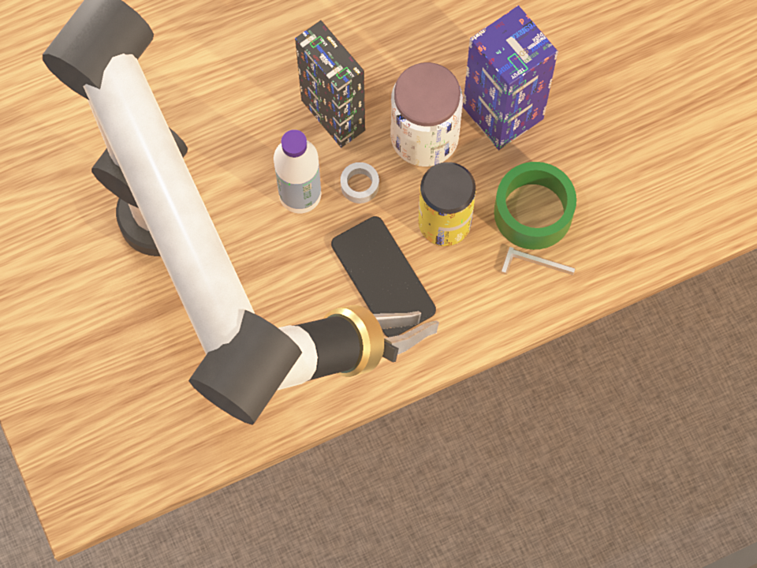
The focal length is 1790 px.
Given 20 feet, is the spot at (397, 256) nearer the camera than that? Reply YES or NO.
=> YES.
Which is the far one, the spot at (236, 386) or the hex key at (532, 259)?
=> The hex key at (532, 259).
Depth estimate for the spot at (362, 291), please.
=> 7 feet.
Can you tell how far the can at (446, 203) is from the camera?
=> 7 feet.
